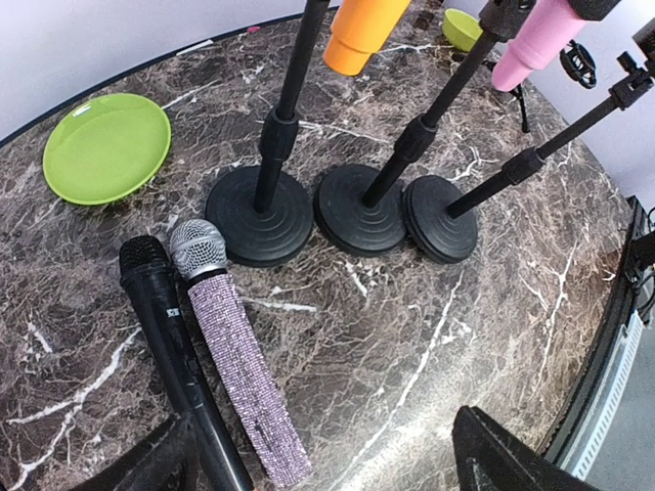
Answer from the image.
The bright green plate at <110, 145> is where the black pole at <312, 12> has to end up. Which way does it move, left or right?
left
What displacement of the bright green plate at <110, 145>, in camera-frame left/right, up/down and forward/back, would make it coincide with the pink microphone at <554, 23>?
right 0.375 m; up 0.026 m; back 0.179 m
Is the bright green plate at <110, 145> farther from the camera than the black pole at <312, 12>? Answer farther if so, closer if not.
farther
